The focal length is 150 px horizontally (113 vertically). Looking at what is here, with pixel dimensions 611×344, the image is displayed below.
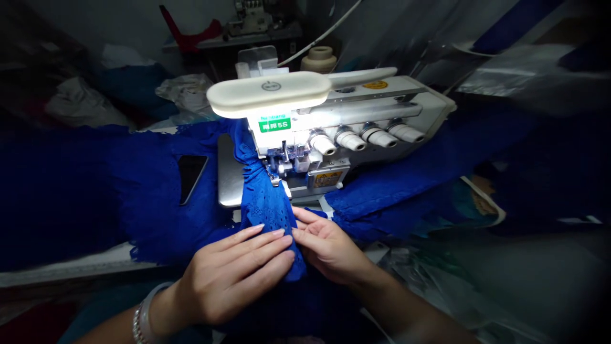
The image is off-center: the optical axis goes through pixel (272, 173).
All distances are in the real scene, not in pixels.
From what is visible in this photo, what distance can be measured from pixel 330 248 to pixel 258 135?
18.6 centimetres

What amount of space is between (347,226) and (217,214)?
253 mm

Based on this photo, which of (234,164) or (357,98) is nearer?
(357,98)

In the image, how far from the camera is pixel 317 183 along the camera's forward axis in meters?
0.27

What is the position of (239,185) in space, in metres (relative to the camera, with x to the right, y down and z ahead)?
(-0.054, 0.026, 0.241)

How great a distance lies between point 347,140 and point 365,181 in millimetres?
153

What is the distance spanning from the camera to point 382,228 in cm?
25.5

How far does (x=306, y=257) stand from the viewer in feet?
0.65

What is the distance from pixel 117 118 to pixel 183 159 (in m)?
1.71

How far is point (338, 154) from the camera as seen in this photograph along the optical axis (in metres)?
0.23

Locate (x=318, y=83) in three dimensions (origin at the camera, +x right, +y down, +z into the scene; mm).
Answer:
(29, -76, 95)

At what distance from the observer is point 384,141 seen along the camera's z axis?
0.16 meters

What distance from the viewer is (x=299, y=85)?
0.09m

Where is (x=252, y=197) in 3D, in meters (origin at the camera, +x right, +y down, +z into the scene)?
(-0.031, 0.047, 0.222)

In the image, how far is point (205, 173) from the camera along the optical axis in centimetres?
35.8

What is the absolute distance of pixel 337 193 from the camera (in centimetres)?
29.0

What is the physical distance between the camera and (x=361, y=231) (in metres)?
0.26

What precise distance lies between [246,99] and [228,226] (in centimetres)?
29.4

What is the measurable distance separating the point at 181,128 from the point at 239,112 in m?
0.53
